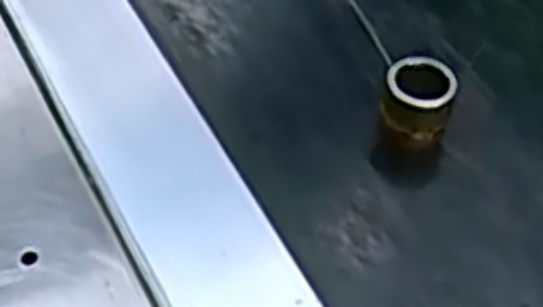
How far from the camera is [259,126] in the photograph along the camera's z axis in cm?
34.8

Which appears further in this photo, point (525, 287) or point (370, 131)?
point (370, 131)

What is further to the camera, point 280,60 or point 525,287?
point 280,60

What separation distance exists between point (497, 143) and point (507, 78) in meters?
0.031

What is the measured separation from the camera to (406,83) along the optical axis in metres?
0.335

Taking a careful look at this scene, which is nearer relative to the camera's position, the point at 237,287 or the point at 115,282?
the point at 115,282

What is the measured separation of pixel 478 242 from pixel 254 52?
9.7cm

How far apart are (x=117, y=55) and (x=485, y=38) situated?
0.125 meters

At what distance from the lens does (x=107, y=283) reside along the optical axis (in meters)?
0.298

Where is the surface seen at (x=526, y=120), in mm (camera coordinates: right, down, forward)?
(81, -10, 363)

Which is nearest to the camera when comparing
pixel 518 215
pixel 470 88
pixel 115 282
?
pixel 115 282

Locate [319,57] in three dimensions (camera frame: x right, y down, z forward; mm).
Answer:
(16, -32, 365)

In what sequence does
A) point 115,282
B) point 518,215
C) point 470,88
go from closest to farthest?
point 115,282 → point 518,215 → point 470,88

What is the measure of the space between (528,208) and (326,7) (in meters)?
0.096

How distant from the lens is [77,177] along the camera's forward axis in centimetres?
32.1

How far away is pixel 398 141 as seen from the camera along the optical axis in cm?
34.7

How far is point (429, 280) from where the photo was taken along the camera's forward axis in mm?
320

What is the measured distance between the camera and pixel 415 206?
1.101 feet

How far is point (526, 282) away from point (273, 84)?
3.97 inches

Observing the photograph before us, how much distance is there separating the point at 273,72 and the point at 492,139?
7.2 cm

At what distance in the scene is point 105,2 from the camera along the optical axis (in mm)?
378

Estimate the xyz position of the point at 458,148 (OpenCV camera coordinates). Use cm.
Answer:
(5.7, -0.2, 35.0)

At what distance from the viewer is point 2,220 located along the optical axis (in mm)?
310
